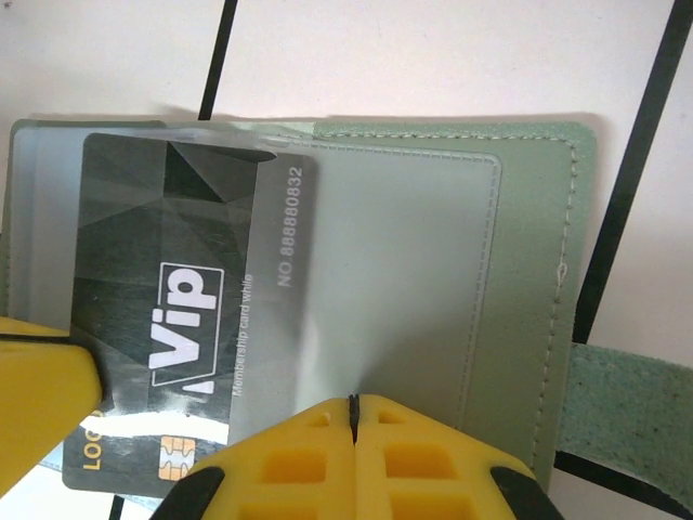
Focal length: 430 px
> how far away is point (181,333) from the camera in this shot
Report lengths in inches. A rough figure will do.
About 4 in
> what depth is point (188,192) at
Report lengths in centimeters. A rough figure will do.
About 10 cm
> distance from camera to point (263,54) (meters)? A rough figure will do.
About 0.11 m
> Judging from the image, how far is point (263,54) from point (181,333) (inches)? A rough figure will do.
About 3 in
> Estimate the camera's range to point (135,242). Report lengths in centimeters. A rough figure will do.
About 10 cm
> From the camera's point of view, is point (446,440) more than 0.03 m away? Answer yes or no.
Yes
